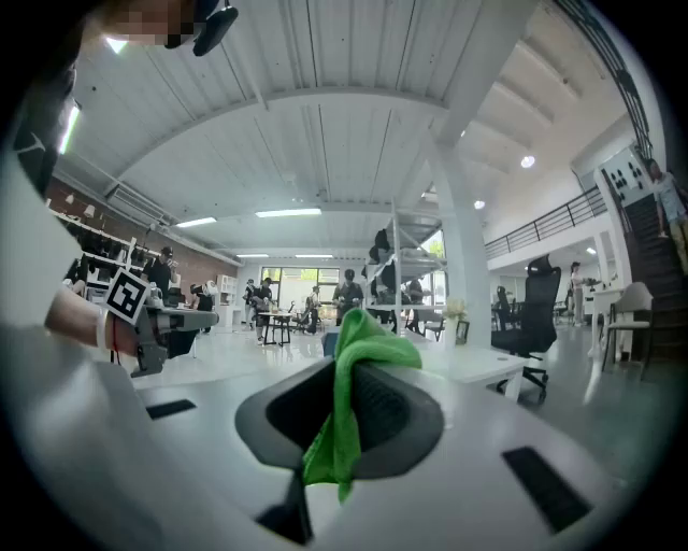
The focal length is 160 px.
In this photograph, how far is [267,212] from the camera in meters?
2.54

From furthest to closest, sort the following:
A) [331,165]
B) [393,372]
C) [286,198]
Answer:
[286,198] → [331,165] → [393,372]

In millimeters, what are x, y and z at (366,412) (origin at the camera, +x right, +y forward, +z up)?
(11, 79, -80)

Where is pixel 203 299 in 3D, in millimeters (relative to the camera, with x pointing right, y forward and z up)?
(-3753, 3411, -574)

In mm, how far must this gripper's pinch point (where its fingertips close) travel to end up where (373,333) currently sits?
30

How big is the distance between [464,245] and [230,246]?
600.9cm

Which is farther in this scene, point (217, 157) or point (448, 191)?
point (217, 157)

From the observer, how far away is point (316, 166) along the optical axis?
206.6 centimetres

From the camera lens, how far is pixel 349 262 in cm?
529.7

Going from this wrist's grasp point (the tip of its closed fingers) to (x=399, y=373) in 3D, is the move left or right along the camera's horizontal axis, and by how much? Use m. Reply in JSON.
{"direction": "right", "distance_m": 0.035}

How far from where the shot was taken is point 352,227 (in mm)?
3984

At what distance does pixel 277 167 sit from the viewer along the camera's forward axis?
203.6 centimetres

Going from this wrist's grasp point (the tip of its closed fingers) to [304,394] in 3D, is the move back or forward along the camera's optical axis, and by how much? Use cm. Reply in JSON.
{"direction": "back", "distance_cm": 3.6}

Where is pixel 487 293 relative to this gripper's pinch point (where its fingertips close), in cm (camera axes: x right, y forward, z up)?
(108.3, 90.1, -6.5)

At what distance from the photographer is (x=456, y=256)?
1.13m

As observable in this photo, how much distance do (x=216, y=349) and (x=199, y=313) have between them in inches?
147.86

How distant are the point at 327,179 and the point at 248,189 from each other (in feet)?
4.79

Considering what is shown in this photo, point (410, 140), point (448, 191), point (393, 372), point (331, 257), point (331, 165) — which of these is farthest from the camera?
point (331, 257)

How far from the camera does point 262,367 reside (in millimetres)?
2265

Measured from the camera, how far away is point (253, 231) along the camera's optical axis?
3.98m

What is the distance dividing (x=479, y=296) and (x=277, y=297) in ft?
17.24

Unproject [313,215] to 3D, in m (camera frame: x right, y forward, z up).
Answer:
(-0.748, 3.438, 1.384)

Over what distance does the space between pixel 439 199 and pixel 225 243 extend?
5.92 metres

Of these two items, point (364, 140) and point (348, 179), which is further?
point (348, 179)

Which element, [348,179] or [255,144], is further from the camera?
[348,179]

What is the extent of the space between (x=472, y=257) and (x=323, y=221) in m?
3.24

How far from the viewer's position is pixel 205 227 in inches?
139.14
